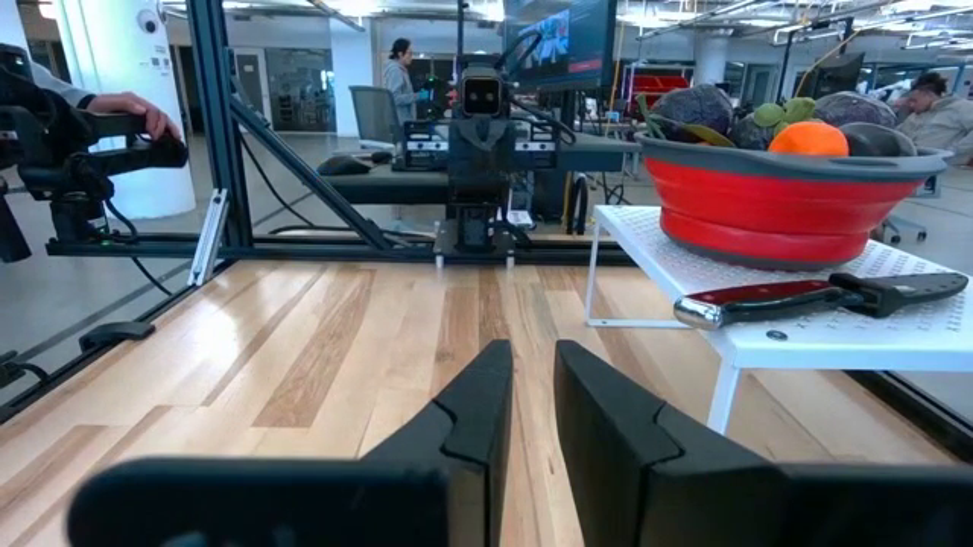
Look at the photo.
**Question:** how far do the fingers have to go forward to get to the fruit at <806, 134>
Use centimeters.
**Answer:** 20.8

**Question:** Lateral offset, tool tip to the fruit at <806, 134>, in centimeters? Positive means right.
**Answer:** 17.9

